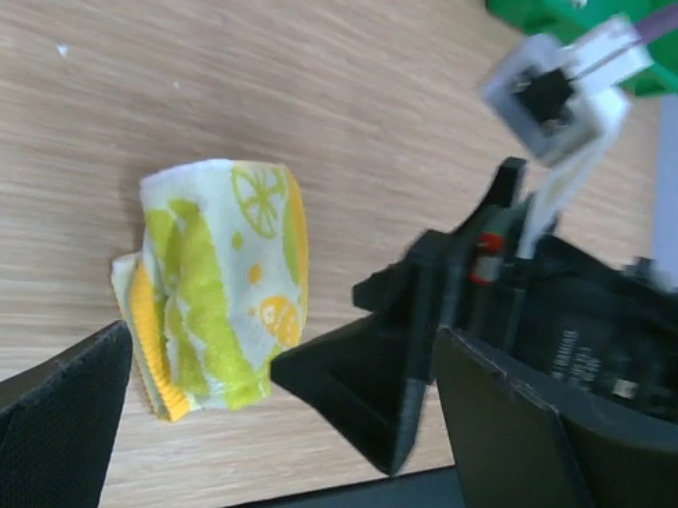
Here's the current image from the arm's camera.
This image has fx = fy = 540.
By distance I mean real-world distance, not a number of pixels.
Query: I want to know how far the spot at pixel <482, 61> is from the spot at pixel <522, 348>. A rough figure will do. Don't use digits.
Result: Three hundred ninety-three millimetres.
Query: I want to know how far the spot at pixel <271, 264> is from the spot at pixel <452, 349>. A rough figure will do. Don't use digits.
Result: One hundred eighty-four millimetres.
Query: I want to know how far the spot at pixel <33, 475> is from the spot at pixel <522, 39>. A rough figure will do. Don't use digits.
Result: Five hundred eighty-nine millimetres.
